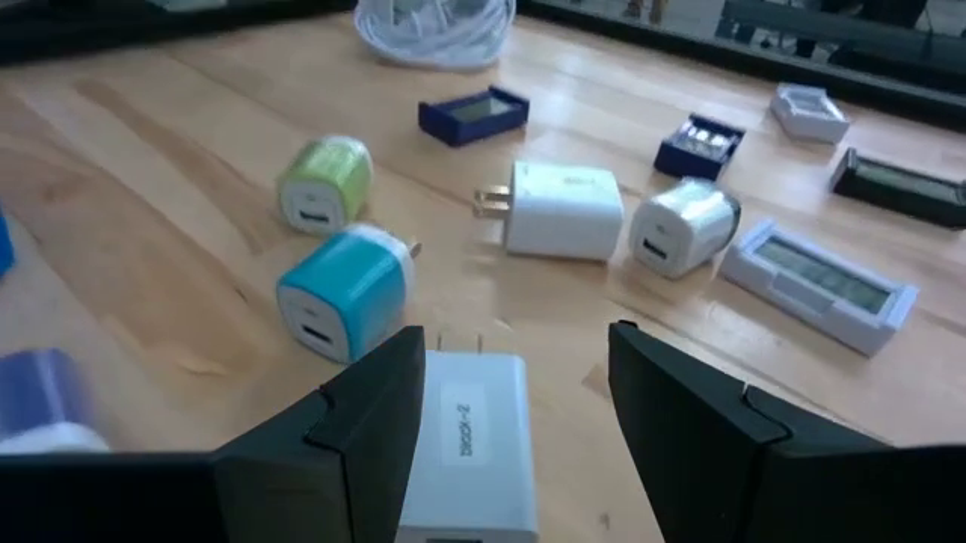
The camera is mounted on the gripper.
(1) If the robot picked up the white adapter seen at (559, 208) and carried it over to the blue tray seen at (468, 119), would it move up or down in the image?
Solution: Up
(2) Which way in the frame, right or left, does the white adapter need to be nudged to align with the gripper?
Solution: Left
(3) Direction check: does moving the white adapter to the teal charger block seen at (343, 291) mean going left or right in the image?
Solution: Left
